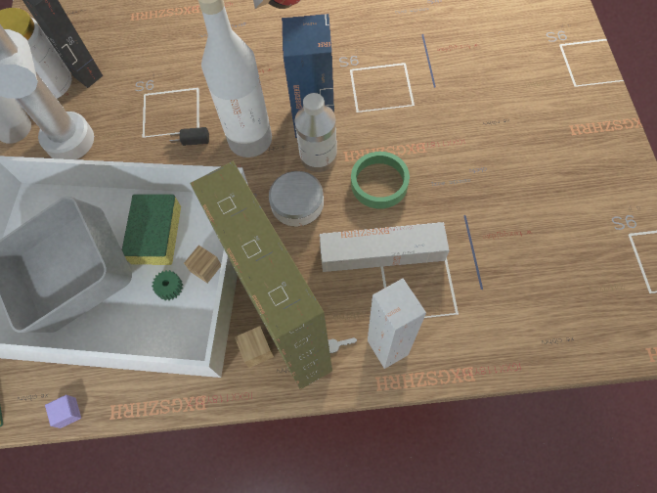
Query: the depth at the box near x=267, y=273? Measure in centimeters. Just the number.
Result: 53.9
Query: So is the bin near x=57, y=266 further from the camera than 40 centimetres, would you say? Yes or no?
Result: Yes
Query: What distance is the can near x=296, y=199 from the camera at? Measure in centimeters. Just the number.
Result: 85.3
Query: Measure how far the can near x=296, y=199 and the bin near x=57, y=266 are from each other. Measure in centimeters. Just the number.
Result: 37.7
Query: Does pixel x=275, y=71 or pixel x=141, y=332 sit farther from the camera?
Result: pixel x=275, y=71
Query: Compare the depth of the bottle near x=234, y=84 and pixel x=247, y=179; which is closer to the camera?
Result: bottle near x=234, y=84
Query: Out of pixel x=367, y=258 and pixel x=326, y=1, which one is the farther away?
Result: pixel x=326, y=1
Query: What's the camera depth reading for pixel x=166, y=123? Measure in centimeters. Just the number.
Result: 96.3
